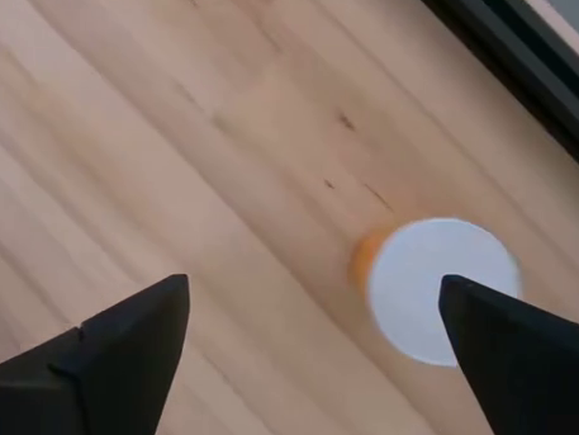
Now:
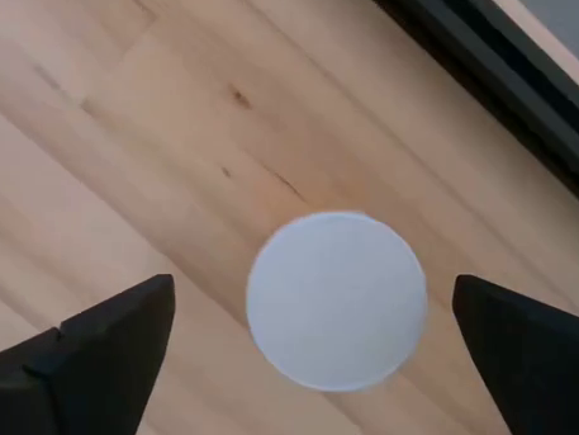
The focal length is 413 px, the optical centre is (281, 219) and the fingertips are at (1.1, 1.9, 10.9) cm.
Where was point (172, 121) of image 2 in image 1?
[287, 138]
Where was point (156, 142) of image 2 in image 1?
[272, 155]
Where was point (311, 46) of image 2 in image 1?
[408, 81]
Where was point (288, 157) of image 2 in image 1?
[382, 175]
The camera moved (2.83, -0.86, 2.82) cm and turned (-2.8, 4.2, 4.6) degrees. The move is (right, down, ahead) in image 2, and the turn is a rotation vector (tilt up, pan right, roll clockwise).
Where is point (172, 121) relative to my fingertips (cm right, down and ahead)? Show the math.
Same point in image 1: (287, 138)
Lens distortion: small
Without the rotation = (287, 138) rotated by (2.8, -4.2, -4.6) degrees = (249, 118)
Shift in x = 249 - 172 = 77 px
Pixels from centre = 249 - 281 = -32 px
Depth = (focal length × move right - pixels from centre × move ahead) / shift = (413 × 2.83 - (-32) × 2.82) / 77 = (1168.79 - (-90.24)) / 77 = 1259.03 / 77 = 16.4 cm
Right of the camera = (x - centre x) × depth / focal length = (172 - 281) × 16.4 / 413 = -4.3 cm
Down from the camera = (y - centre y) × depth / focal length = (121 - 219) × 16.4 / 413 = -3.9 cm
From the fingertips = (right, down, depth) - fingertips = (-4.3, -3.9, 16.4) - (1.1, 1.9, 10.9) = (-5.4, -5.8, 5.5) cm
If I closed now, would that point be between the fingertips? no
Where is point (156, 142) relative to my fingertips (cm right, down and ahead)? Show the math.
Same point in image 1: (272, 155)
Lens distortion: small
Without the rotation = (272, 155) rotated by (2.8, -4.2, -4.6) degrees = (235, 136)
Shift in x = 235 - 156 = 79 px
Pixels from centre = 235 - 281 = -46 px
Depth = (focal length × move right - pixels from centre × move ahead) / shift = (413 × 2.83 - (-46) × 2.82) / 79 = (1168.79 - (-129.72)) / 79 = 1298.51 / 79 = 16.4 cm
Right of the camera = (x - centre x) × depth / focal length = (156 - 281) × 16.4 / 413 = -5.0 cm
Down from the camera = (y - centre y) × depth / focal length = (142 - 219) × 16.4 / 413 = -3.1 cm
From the fingertips = (right, down, depth) - fingertips = (-5.0, -3.1, 16.4) - (1.1, 1.9, 10.9) = (-6.1, -5.0, 5.5) cm
If I closed now, would that point be between the fingertips? no
